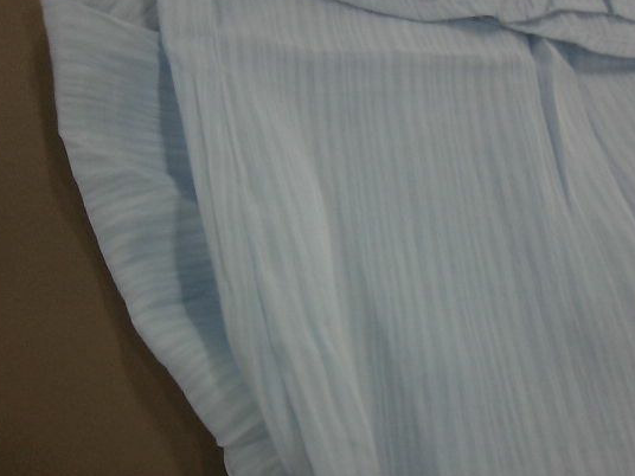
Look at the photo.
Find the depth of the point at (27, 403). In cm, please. About 16.7 centimeters.
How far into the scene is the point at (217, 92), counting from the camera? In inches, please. About 8.2 inches.
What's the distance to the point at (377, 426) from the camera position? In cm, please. That's 17.9 centimeters.
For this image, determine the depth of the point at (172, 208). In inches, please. It's about 7.6 inches away.
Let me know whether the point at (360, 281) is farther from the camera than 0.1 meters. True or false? true
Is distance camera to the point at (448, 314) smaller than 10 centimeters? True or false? false
